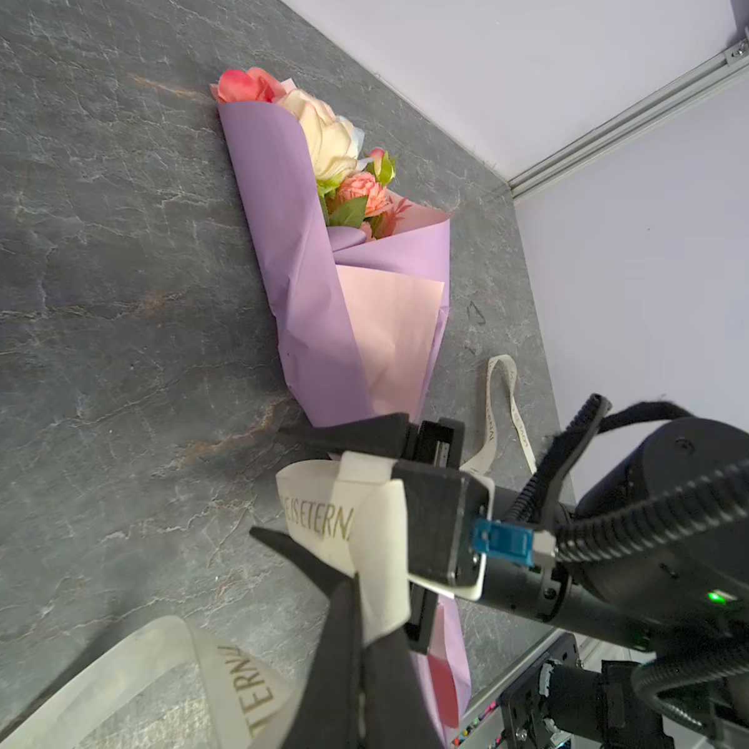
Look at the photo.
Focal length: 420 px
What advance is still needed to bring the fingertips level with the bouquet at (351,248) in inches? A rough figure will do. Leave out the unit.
11

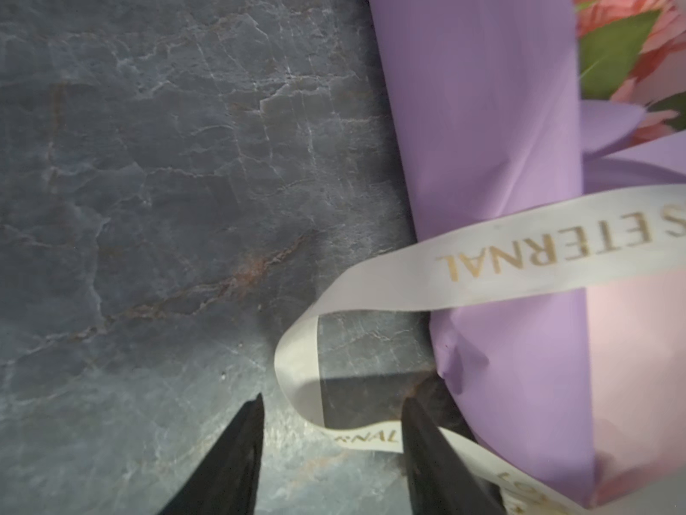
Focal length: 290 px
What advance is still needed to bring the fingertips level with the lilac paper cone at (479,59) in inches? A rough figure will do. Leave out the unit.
2

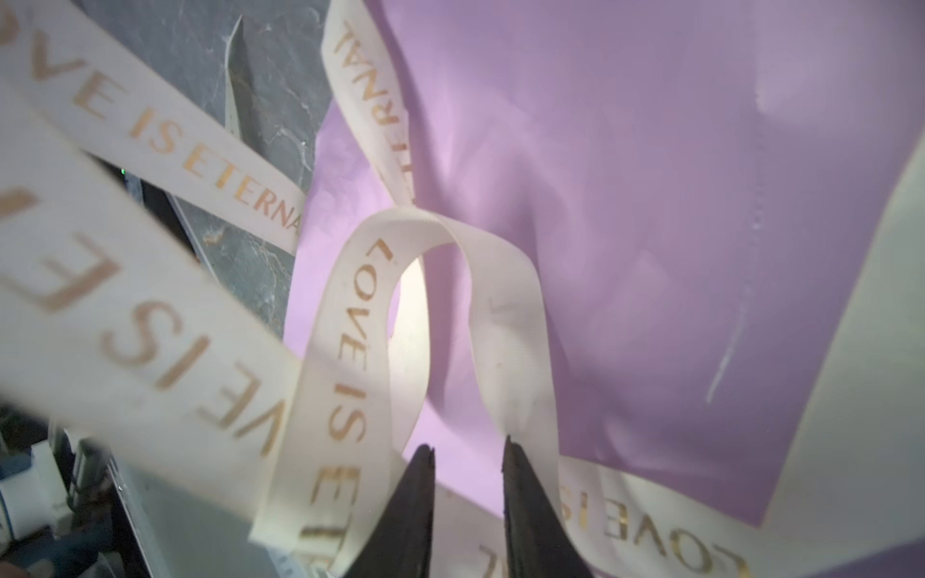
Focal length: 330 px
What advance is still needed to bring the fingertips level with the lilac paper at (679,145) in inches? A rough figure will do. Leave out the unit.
1

